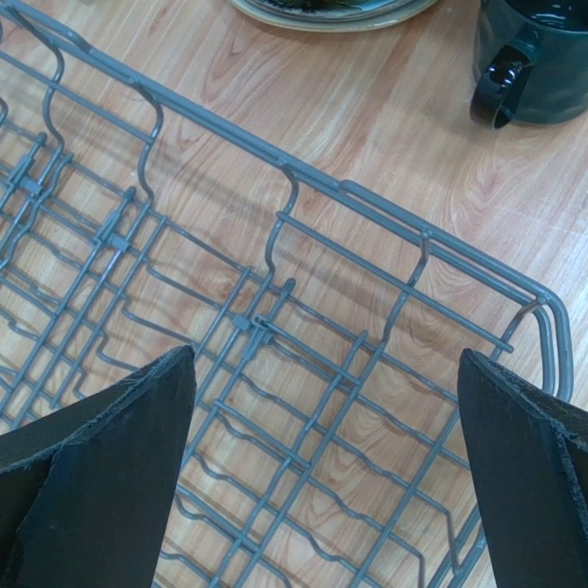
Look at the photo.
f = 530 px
the dish rack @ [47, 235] offset left or right of the fingertips (meters; use signs: + is right) ... -0.20
axial distance tip to the dish rack (meters) ... 0.20
finger-to-dark teal mug gap (meters) ... 0.20
left or right from the gripper to the mug handle ... right
